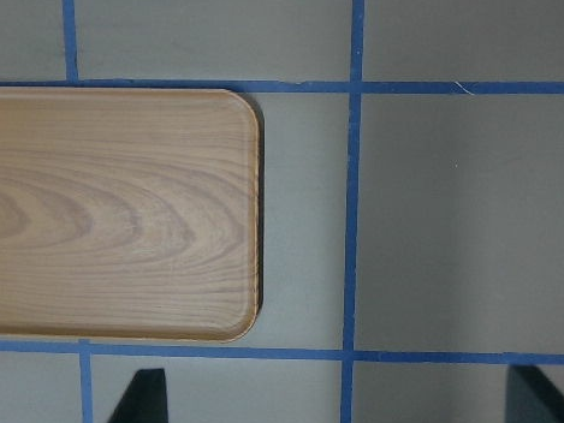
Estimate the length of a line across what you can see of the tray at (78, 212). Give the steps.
True span ~ 22.2 cm
Edge pixels: (80, 334), (83, 89)
Span in the image = sqrt((83 - 80)**2 + (334 - 89)**2) = 245 px
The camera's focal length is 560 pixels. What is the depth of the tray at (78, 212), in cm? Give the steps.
Depth = focal length * true span / span in the image = 560 * 22.2 / 245 = 50.7 cm
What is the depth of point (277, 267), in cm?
49.6
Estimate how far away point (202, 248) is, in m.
0.49
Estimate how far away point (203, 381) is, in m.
0.51
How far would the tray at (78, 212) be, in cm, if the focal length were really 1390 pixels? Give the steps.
Depth = focal length * true span / span in the image = 1390 * 22.2 / 245 = 126.0 cm
